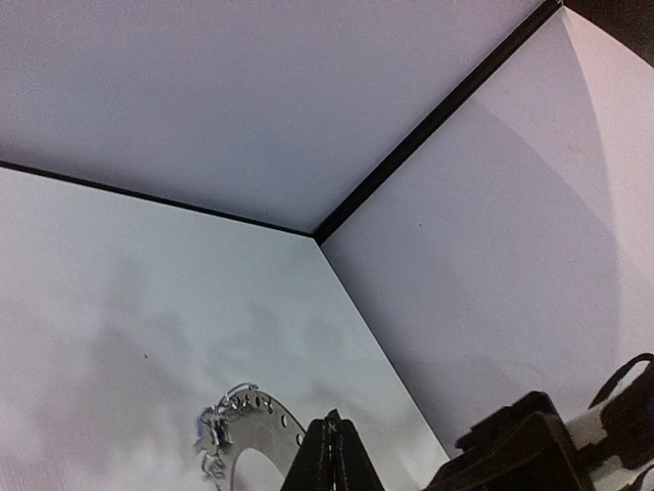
closer to camera: point (605, 127) or point (122, 330)? point (122, 330)
From where this photo was taken, how far away is point (271, 340)? 53.7 cm
Can you tell me whether point (331, 383) or point (523, 226) is closer to the camera? point (331, 383)
At what distance from the camera does point (468, 190) appear? 73.8 cm
Let me check the distance from point (605, 127) to point (143, 130). 89.2 cm
Between point (331, 383) and point (271, 340), how far is it? 12.9 cm
